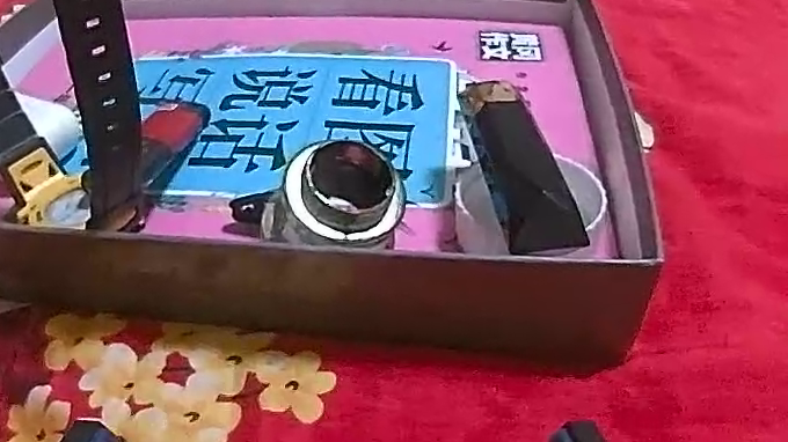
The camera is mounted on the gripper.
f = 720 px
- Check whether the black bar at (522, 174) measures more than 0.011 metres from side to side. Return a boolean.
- true
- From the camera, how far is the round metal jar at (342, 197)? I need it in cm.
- approx. 20.6 centimetres
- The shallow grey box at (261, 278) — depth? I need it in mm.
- approx. 206 millimetres
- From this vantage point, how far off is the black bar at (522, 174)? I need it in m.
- approx. 0.200 metres
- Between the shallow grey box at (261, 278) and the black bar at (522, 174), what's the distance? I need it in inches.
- approx. 3.2 inches
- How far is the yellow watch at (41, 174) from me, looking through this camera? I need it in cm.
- approx. 25.0 centimetres
